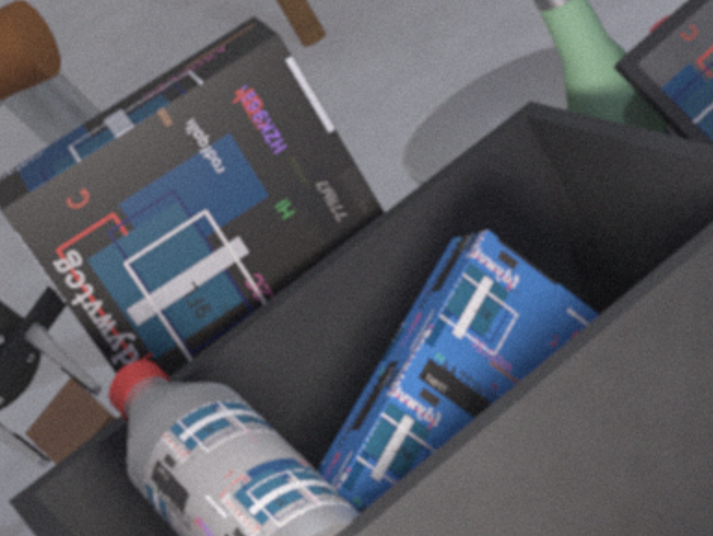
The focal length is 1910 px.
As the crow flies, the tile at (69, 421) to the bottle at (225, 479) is 13.7 inches.
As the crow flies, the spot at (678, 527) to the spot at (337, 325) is 10.3 inches.
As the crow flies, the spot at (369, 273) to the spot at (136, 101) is 6.6 inches.
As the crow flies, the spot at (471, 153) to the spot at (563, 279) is 4.1 inches.
